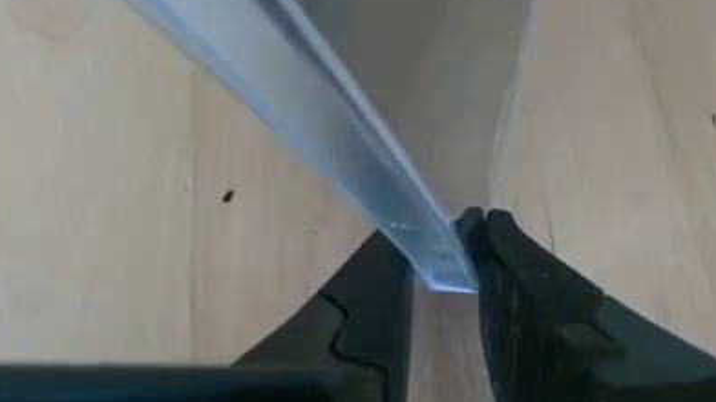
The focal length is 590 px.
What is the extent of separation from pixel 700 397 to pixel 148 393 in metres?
0.039

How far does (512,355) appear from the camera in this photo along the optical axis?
3.39 inches

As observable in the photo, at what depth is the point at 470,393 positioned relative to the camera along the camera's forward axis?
11.3 centimetres

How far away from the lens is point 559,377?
71 millimetres

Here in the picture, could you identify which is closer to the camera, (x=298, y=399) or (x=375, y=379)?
(x=298, y=399)

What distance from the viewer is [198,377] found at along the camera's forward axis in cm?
3.8

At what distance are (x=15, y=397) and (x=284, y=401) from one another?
0.62 inches

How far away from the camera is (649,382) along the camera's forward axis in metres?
0.056

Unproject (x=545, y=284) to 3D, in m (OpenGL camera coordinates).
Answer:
(0.025, -0.011, -0.079)

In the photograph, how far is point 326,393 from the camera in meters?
0.036

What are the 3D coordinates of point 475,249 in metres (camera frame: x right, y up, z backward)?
(0.020, -0.008, -0.103)

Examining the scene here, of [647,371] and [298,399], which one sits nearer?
[298,399]

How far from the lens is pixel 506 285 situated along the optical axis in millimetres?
86

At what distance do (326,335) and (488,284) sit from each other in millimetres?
39

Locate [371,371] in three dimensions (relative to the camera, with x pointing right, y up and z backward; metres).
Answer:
(0.001, -0.016, -0.059)

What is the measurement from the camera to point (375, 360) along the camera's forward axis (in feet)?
0.203

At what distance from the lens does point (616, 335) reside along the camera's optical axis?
0.065 m
